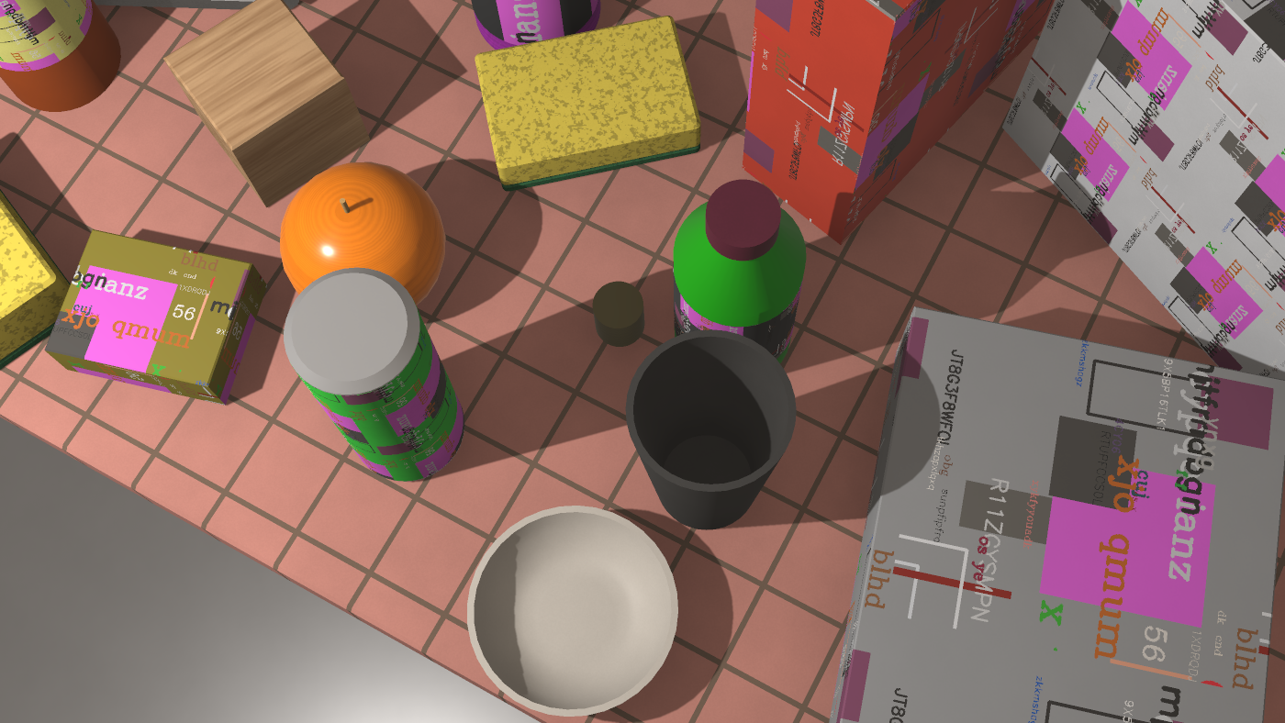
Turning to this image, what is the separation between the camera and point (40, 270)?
681 mm

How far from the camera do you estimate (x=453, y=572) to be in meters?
0.667

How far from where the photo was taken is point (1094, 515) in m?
0.609

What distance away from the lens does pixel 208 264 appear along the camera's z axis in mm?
692

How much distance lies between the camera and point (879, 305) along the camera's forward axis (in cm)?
70.7

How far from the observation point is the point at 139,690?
1489mm

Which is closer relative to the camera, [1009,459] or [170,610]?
[1009,459]

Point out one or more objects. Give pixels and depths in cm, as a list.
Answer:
- bottle (740, 267): 59.4 cm
- box (157, 317): 68.3 cm

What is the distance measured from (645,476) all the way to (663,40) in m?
0.218

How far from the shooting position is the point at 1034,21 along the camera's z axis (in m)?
0.727

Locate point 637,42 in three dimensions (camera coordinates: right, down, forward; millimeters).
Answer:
(-3, -158, 728)

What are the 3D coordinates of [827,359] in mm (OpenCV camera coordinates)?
(88, -1, 698)

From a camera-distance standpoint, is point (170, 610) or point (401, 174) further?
point (170, 610)

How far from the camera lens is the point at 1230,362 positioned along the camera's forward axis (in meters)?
0.680

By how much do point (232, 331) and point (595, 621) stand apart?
217 millimetres

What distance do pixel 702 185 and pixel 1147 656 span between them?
11.99 inches

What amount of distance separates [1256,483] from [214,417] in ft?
1.534
